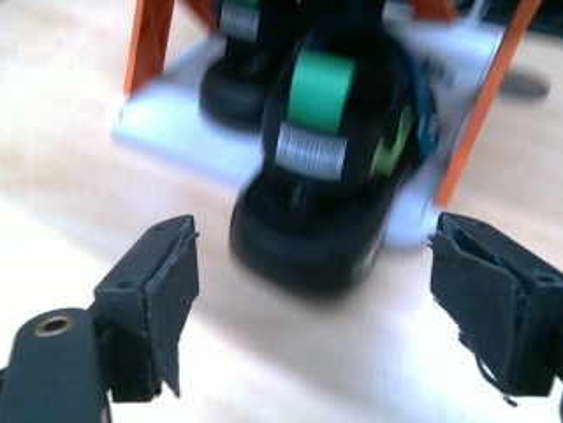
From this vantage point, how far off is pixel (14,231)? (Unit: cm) 22.7 centimeters
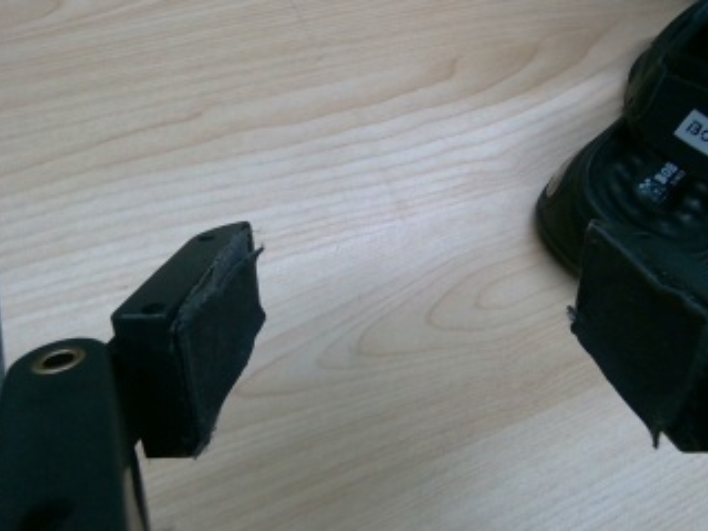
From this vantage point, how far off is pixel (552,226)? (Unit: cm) 19.2 centimeters
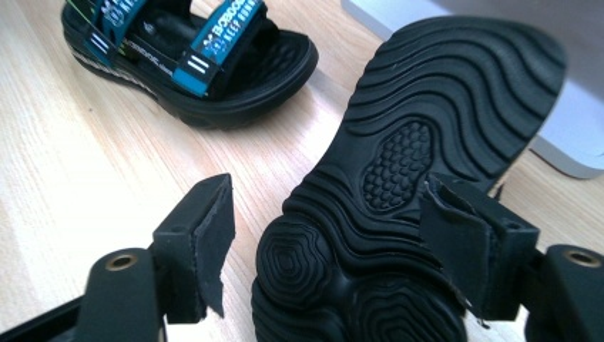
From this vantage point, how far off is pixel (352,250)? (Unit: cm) 12.3 centimeters
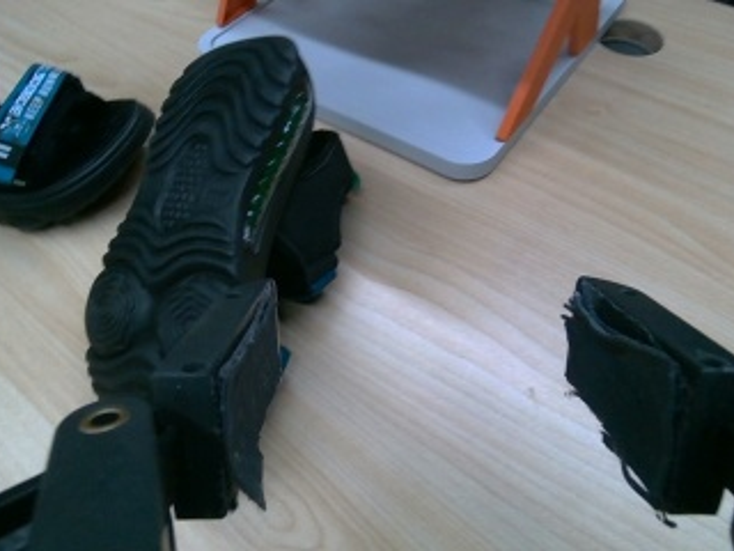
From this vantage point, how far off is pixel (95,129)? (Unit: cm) 29.1 centimeters
